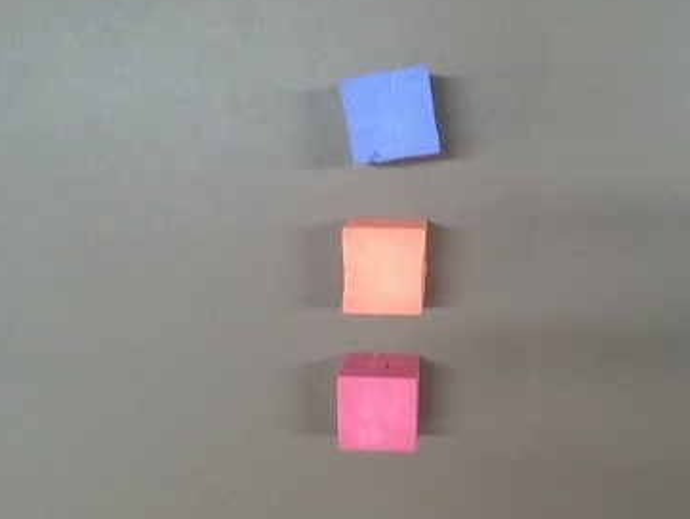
Distance from the spot at pixel 588,96 to the spot at pixel 485,346 (inches)? Leave out the unit.
8.3
Tell me the distance from the viewpoint to the spot at pixel 134,331. (in inches) Leave out the unit.
24.7
Based on this photo, what's the distance between the spot at pixel 10,81 and the spot at pixel 431,41 (inches)? Leave out the unit.
12.8
From this vantage point, how far off is the spot at pixel 431,41 (inches)? Leave out the unit.
22.2
Distance of the spot at pixel 485,346 from the lens (inches)? Leave out the unit.
23.4
